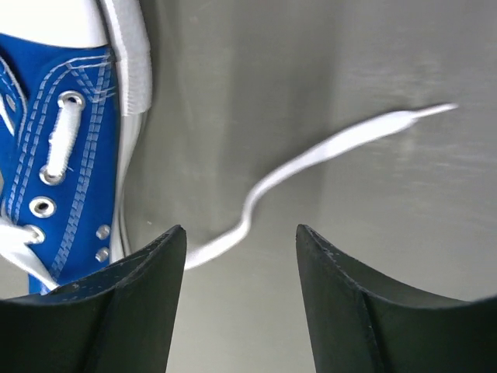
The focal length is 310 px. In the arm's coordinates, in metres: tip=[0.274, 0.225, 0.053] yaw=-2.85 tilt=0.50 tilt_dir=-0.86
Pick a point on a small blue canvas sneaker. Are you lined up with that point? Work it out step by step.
Small blue canvas sneaker: pixel (76, 77)
Spot straight below the gripper: (255, 196)
Gap right in the image ~ -0.070 m
Gap up in the image ~ 0.070 m
Image right, in the arm's axes = (cos(yaw), sin(yaw)) = (cos(-2.85), sin(-2.85)) = (-0.958, -0.287)
Image up, in the arm's axes = (-sin(yaw), cos(yaw)) = (0.287, -0.958)
Move = gap right * image right + gap up * image up = -0.070 * (-0.958, -0.287) + 0.070 * (0.287, -0.958) = (0.087, -0.047) m
New position = tip + move = (0.274, 0.225) + (0.087, -0.047) = (0.361, 0.178) m
Distance to move = sqrt(0.087**2 + (-0.047)**2) = 0.099 m
Lined up (within 0.02 m)? 0.099 >= 0.02, so no
